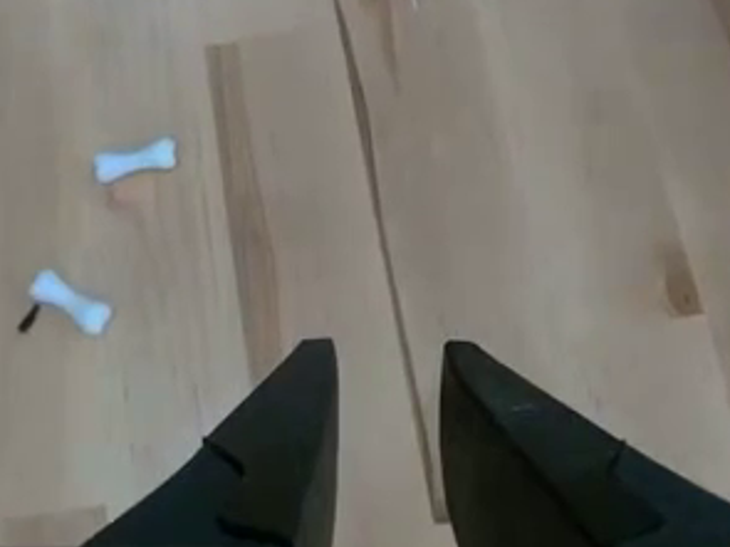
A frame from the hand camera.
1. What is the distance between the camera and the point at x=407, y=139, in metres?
It's 0.247 metres away.
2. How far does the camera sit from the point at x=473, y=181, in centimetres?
I'd estimate 24.4 centimetres.
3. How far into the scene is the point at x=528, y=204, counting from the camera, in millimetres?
Maybe 242 millimetres.
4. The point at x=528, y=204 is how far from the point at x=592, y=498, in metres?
Roughly 0.182 metres.
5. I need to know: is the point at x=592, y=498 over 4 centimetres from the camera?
Yes
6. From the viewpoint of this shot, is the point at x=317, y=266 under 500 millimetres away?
Yes
